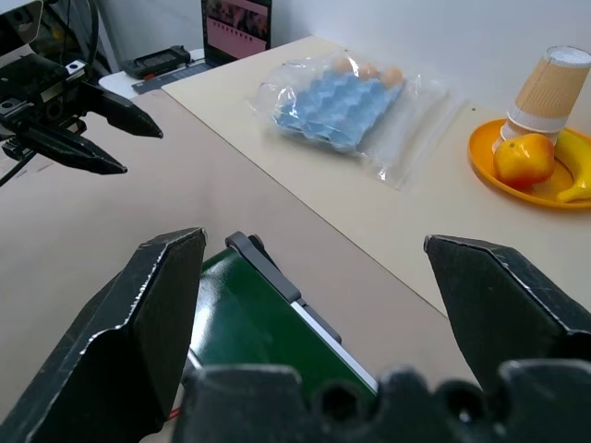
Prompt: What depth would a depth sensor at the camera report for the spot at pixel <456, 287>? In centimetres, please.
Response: 8.7

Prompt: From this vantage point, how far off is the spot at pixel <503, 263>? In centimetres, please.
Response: 7.1

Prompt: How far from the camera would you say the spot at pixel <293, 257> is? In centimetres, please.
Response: 40.4

